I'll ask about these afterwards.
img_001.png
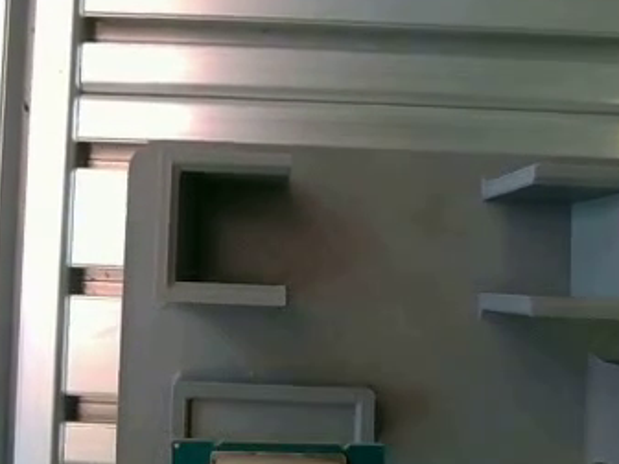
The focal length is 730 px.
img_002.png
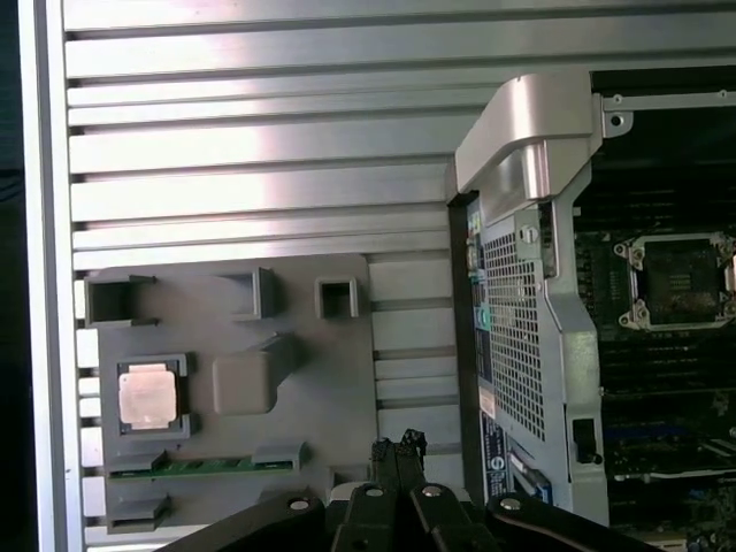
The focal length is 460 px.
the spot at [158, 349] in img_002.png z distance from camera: 36.3 cm
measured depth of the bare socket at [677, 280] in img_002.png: 35.6 cm
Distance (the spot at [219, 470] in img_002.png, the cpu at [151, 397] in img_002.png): 7.7 cm
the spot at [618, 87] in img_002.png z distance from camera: 20.7 cm
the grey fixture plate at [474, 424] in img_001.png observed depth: 22.5 cm
